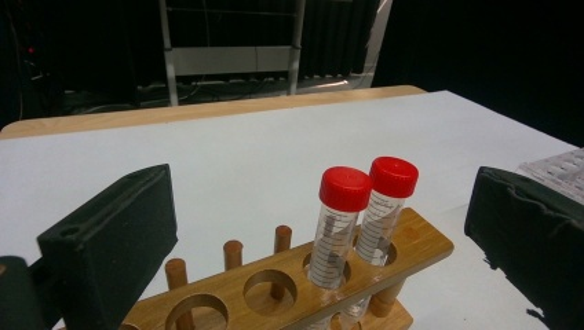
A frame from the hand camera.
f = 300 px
Please check if the red cap at <346, 183>'s width goes beyond 30 millimeters. Yes or no? no
Camera distance of the red cap at <346, 183>? 118 millimeters
